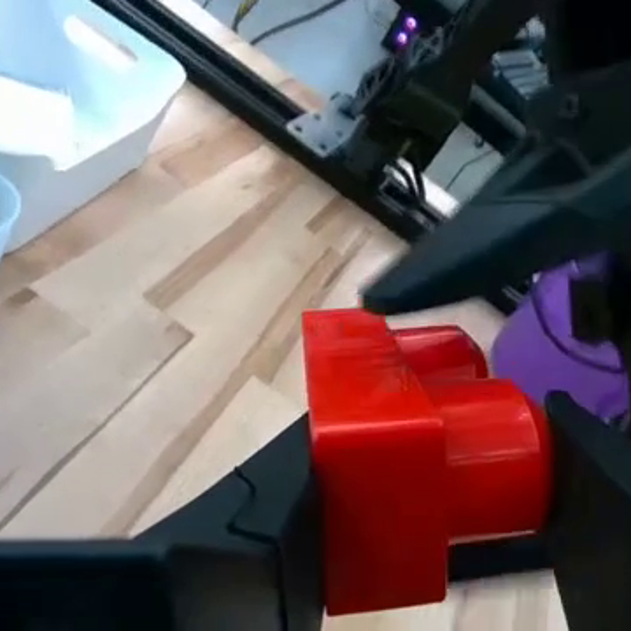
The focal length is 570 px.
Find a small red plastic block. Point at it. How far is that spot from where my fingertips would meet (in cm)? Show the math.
Where the fingertips would meet: pixel (428, 420), depth ≈ 11.0 cm
Small red plastic block: pixel (428, 432), depth ≈ 7.7 cm
Ahead = object depth - fingertip depth = 7.7 - 11.0 = -3.3 cm
Right of the fingertips ≈ -0.3 cm
Down from the fingertips ≈ -0.4 cm
Total distance = √(ahead² + right² + down²) = √((-3.3)² + (-0.3)² + (-0.4)²) = 3.3 cm
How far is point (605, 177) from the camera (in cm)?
10.2
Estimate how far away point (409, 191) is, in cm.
62.2
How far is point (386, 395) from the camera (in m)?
0.085
